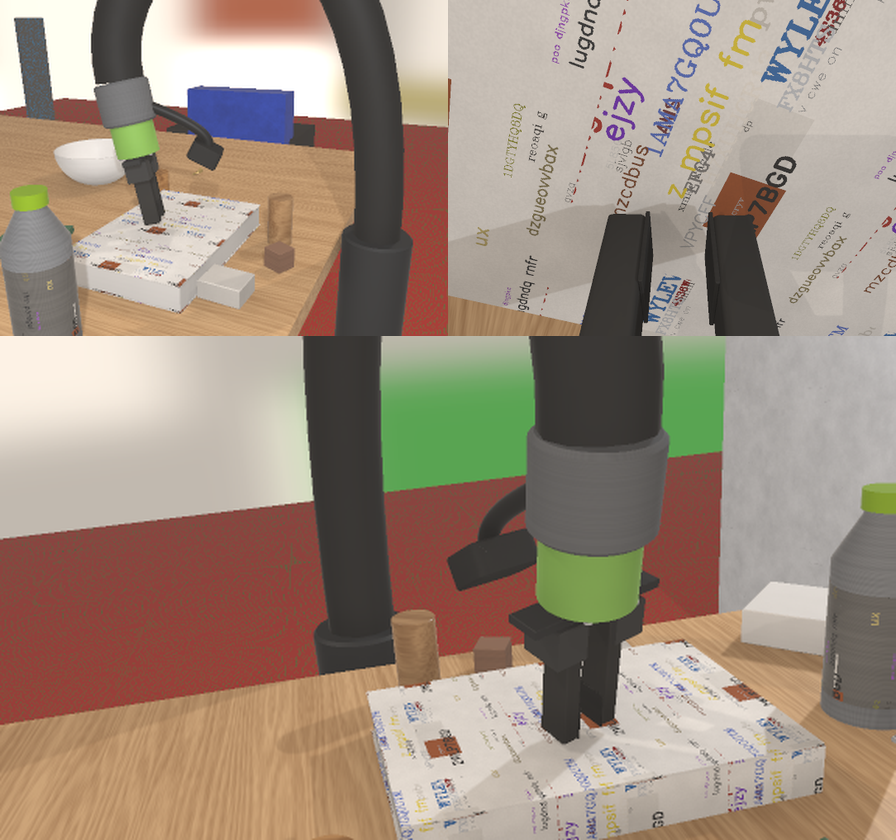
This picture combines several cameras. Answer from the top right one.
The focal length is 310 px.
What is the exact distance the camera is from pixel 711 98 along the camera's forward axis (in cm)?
8.6

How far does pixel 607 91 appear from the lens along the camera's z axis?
0.084 metres

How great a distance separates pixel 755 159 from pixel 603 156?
0.045 m

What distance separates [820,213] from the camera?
0.105 metres

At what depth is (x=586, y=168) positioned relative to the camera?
9.4 cm

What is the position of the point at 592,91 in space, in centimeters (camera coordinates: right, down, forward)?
(-2.1, -2.1, 8.4)

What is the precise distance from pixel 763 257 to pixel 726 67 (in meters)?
0.068

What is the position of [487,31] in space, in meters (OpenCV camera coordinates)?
(-0.045, -0.033, 0.076)

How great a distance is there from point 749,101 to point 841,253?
0.068 metres

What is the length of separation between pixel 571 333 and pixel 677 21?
0.172 m

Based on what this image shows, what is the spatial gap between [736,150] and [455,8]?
8.0cm

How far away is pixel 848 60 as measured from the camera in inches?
3.31

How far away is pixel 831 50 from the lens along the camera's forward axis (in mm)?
83

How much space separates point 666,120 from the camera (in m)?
0.089

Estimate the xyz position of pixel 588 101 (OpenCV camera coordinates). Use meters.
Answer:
(-0.023, -0.018, 0.085)

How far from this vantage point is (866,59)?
0.084 metres

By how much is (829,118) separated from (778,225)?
1.50 inches

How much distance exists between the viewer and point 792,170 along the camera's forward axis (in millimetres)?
97
